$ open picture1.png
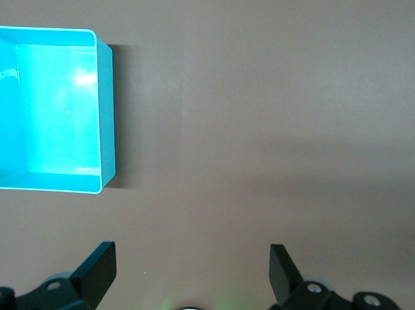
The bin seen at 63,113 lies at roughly 62.0 cm from the camera.
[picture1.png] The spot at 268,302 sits 69.0 cm from the camera.
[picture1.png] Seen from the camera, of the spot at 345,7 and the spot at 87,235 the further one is the spot at 87,235.
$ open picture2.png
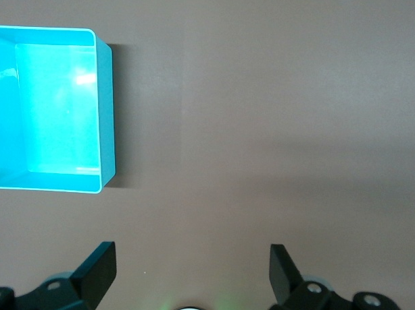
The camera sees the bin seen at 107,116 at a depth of 58.0 cm.
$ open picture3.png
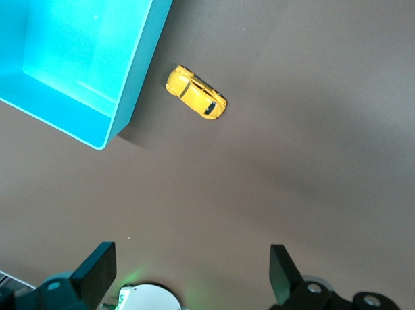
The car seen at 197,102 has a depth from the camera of 41.8 cm.
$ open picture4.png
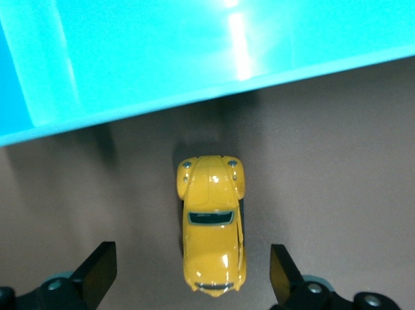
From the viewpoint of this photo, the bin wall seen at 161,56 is 19.0 cm away.
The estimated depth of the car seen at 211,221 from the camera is 17.1 cm.
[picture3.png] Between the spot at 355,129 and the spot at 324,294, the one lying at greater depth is the spot at 355,129.
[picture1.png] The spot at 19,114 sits 62.4 cm from the camera.
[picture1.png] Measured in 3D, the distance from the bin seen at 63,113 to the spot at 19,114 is 10.5 cm.
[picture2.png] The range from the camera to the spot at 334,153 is 60.9 cm.
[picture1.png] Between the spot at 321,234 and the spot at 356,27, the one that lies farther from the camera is the spot at 321,234.
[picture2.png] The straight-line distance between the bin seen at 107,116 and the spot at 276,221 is 47.1 cm.
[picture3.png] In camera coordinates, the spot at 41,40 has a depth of 46.1 cm.
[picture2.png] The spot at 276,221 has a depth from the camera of 64.6 cm.
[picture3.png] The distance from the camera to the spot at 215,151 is 48.5 cm.
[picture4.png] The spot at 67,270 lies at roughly 21.5 cm from the camera.
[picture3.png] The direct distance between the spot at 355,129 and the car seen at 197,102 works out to 26.4 cm.
